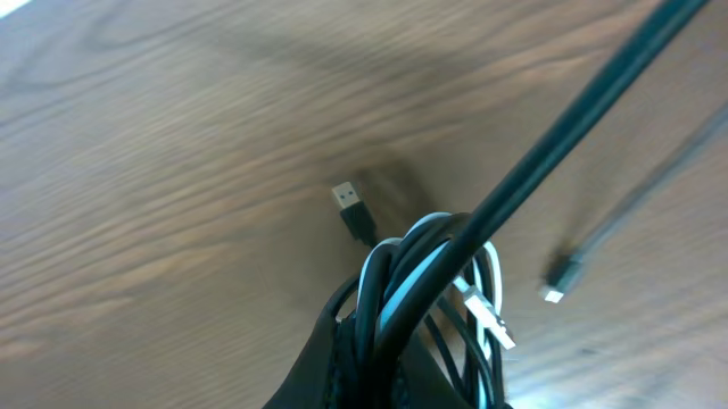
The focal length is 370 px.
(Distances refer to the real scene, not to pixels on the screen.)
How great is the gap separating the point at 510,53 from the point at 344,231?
16.9 centimetres

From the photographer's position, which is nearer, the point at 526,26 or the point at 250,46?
the point at 526,26

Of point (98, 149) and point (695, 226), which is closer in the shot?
point (695, 226)

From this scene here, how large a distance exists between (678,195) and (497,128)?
110 millimetres

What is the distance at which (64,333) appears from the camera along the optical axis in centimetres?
27.0

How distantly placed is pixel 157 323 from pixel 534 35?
33.2cm

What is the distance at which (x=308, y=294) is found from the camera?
0.793ft

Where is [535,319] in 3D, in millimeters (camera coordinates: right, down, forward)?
(97, 66, 213)

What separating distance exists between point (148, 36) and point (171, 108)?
0.274 ft

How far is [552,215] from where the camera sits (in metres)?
0.225

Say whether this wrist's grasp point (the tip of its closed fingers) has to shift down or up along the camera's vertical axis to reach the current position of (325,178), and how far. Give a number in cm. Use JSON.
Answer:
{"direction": "up", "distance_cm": 5.2}

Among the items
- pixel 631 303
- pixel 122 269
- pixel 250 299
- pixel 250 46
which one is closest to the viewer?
pixel 631 303

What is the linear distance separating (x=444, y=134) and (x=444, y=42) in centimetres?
7.3

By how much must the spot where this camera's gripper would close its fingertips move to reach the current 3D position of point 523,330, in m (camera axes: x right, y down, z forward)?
(0.091, 0.039, 0.117)

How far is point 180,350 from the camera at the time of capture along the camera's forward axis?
249mm

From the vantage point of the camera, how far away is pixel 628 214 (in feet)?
0.712

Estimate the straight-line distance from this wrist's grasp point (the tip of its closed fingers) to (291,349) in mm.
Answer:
159

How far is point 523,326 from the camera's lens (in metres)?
0.213

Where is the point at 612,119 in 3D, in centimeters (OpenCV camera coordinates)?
(15.5, -5.4, 23.2)

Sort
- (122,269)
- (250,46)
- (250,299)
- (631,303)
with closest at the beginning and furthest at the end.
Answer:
1. (631,303)
2. (250,299)
3. (122,269)
4. (250,46)

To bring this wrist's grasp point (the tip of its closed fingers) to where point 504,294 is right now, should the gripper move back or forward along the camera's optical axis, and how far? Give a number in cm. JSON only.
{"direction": "forward", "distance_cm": 12.4}

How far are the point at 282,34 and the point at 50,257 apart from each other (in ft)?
0.840

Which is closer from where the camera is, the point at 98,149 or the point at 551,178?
the point at 551,178

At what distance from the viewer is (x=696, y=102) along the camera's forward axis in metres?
0.225

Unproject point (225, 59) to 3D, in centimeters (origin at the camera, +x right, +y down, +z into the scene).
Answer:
(-11.7, -12.1, 30.4)

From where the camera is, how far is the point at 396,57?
27.3 centimetres

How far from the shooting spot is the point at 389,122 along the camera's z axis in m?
0.261
